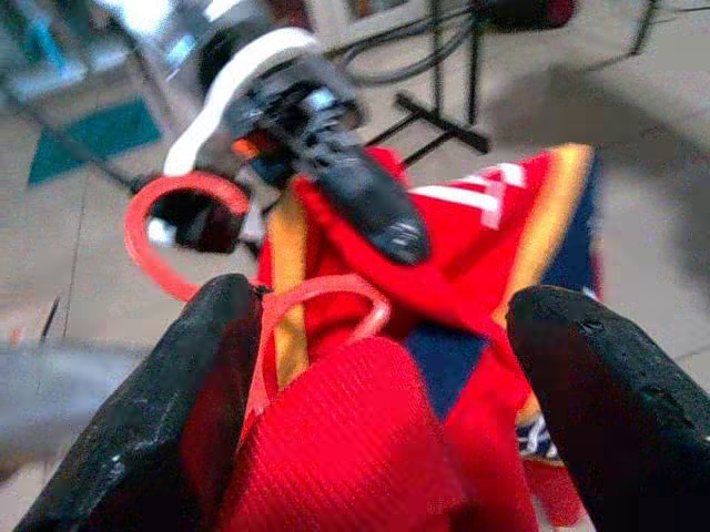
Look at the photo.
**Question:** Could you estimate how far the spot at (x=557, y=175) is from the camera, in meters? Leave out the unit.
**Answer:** 0.204

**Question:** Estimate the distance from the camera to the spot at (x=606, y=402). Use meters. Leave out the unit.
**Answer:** 0.069

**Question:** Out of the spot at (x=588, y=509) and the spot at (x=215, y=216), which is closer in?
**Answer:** spot at (x=588, y=509)

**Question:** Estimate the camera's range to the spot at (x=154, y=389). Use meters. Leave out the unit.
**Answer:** 0.063

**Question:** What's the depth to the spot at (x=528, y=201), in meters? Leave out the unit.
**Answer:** 0.202

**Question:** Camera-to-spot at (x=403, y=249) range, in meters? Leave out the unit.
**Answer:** 0.178

